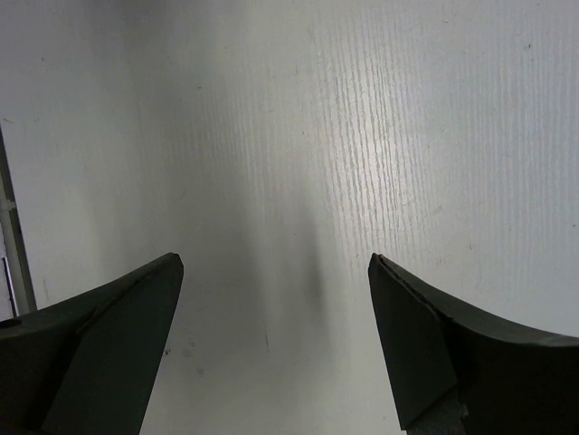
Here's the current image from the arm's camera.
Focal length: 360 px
Query: What depth does the camera see the spot at (372, 313) at? No need to be exact. Reply in plain English.
Result: Estimated at 9 inches.
Query: How far away does the spot at (401, 419) sit from the point where this was shot? No need to be exact. Reply in plain English.
Result: It's 4 inches away.
Query: What distance is the spot at (185, 31) from the camera at? No need to be exact. Reply in plain English.
Result: 9 inches or so.
Query: For this image, determine the depth of the spot at (564, 272). No need to be exact. Reply in plain English.
Result: I'd say 9 inches.
Query: Is the spot at (363, 300) nearer than 7 inches to the camera or not?
Result: Nope.
Query: Give me the range from the camera to the spot at (421, 253). No need to be exact. Reply in plain English.
Result: 9 inches, roughly.
Query: Can you tell how far the spot at (270, 147) is from the camera? No need to be exact. Reply in plain English.
Result: About 9 inches.
